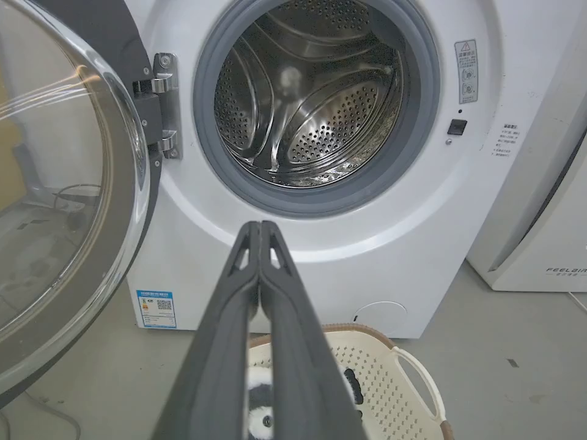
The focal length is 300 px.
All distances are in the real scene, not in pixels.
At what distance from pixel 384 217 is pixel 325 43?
42.7 cm

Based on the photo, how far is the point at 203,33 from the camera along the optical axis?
0.35 m

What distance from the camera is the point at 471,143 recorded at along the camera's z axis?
45.0cm

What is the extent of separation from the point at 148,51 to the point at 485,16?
1.354 ft

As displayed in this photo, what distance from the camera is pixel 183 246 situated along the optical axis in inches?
19.25

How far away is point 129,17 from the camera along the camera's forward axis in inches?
10.82

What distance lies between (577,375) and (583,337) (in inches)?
5.75

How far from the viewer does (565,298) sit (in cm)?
88.7

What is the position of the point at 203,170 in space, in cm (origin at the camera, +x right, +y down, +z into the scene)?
(-13.8, -7.4, 44.2)

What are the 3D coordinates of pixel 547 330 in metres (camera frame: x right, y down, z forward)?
(0.635, 0.278, 0.780)

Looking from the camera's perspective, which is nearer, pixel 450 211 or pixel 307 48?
pixel 450 211

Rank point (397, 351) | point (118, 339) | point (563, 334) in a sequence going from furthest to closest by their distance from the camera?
point (563, 334), point (118, 339), point (397, 351)

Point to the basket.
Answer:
[403,366]

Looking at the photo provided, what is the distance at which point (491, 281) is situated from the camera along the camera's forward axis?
87.1 cm

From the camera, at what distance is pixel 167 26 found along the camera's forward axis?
1.118 feet

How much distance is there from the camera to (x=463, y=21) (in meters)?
0.36

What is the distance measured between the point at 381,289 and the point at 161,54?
1.718ft

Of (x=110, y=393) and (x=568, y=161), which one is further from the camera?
(x=568, y=161)
